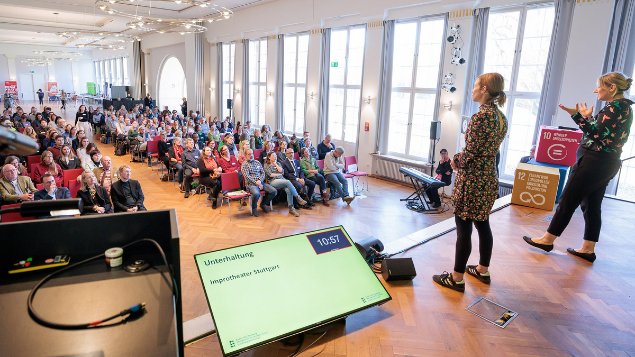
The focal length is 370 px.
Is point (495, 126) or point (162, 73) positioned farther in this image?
point (162, 73)

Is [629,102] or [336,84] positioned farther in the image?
[336,84]

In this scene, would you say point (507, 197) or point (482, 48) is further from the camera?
point (482, 48)

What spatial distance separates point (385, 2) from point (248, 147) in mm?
5287

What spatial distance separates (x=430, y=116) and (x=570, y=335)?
7062 millimetres

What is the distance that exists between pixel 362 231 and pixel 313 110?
6600 millimetres

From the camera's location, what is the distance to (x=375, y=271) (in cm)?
331

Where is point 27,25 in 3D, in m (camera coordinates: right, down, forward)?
(-14.48, -7.63, 18.28)

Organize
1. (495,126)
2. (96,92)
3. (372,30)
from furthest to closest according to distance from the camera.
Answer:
1. (96,92)
2. (372,30)
3. (495,126)

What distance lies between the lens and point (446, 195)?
8531 mm

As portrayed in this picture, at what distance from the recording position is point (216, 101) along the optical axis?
16.5 meters

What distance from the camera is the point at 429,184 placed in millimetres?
7129

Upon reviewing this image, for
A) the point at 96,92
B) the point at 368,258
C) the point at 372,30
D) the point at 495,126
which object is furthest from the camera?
the point at 96,92

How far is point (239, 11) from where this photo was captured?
14.1 meters

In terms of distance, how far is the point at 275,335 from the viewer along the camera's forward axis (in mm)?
2117

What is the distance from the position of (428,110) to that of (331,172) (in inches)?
125

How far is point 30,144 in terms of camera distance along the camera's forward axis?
2.91 ft

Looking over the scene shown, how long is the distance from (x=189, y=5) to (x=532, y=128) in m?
11.8

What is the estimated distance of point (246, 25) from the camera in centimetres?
1384

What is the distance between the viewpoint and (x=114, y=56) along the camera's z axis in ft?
92.9

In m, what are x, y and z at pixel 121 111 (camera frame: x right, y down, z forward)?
(-7.50, -2.56, 14.05)

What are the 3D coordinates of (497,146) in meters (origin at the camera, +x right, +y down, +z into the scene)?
(1.27, -0.22, 2.59)

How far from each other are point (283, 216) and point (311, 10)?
24.2 feet
